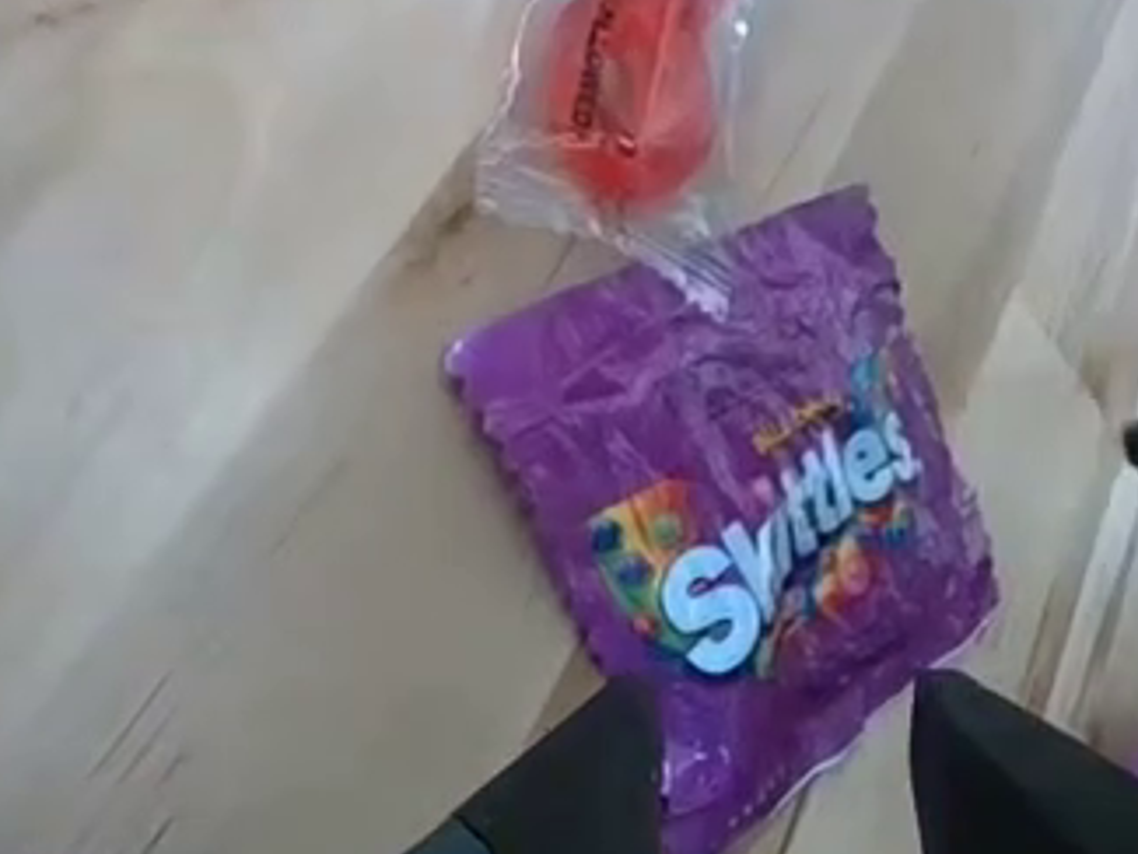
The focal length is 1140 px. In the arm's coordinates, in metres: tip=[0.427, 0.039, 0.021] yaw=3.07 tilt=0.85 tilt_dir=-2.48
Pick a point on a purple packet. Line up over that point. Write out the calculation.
Purple packet: pixel (740, 488)
Spot straight below the gripper: (603, 730)
Gap right in the image ≈ 0.018 m
Gap up in the image ≈ 0.031 m
Image right, in the arm's axes = (cos(yaw), sin(yaw)) = (cos(3.07), sin(3.07)) = (-0.997, 0.072)
Image up, in the arm's axes = (-sin(yaw), cos(yaw)) = (-0.072, -0.997)
Move = gap right × image right + gap up × image up = 0.018 × (-0.997, 0.072) + 0.031 × (-0.072, -0.997) = (-0.020, -0.030) m
New position = tip + move = (0.427, 0.039) + (-0.020, -0.030) = (0.407, 0.009) m
Length of the move = √((-0.020)² + (-0.030)²) = 0.036 m
Lined up to begin with (within 0.02 m)? 0.036 ≥ 0.02, so no
